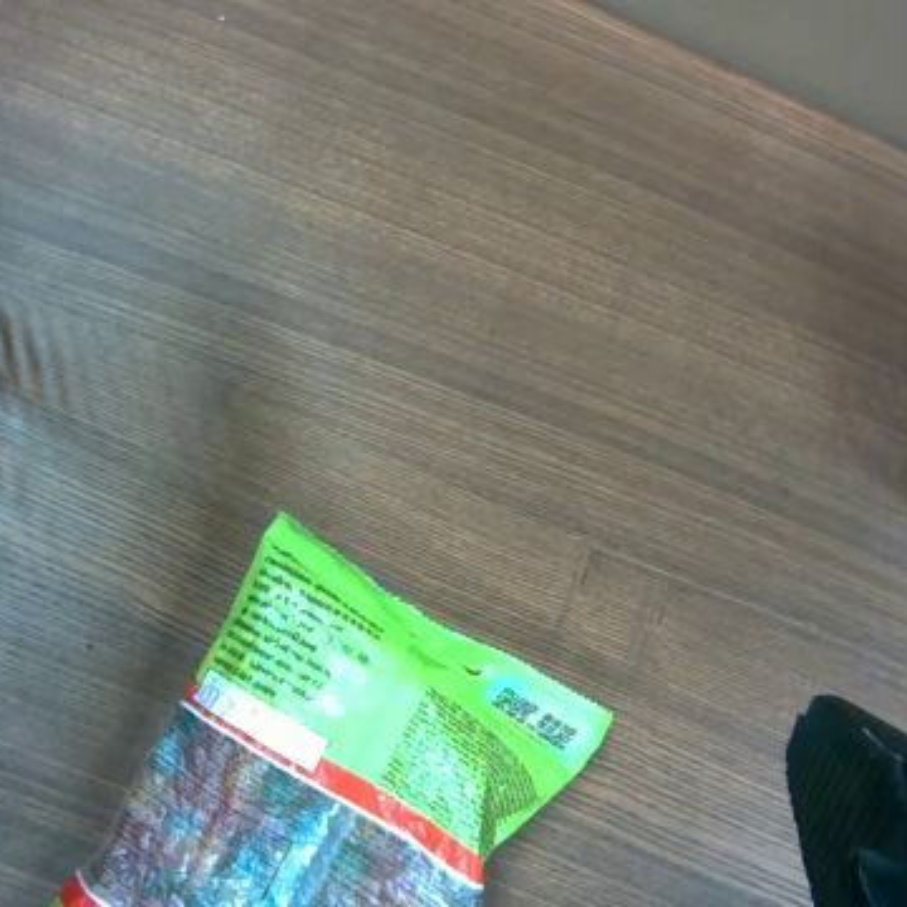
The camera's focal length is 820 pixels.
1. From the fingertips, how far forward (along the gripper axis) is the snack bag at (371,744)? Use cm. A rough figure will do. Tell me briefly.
13cm.
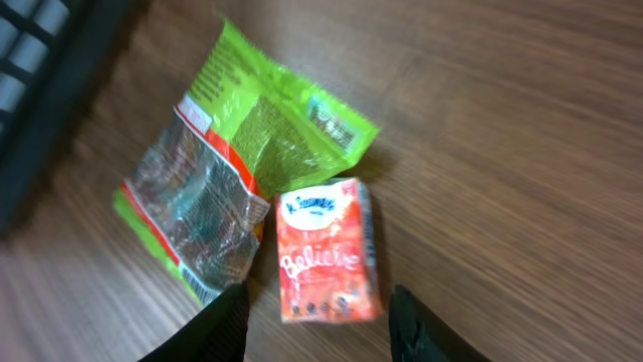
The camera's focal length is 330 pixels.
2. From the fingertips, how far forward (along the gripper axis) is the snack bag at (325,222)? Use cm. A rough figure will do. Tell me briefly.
8cm.
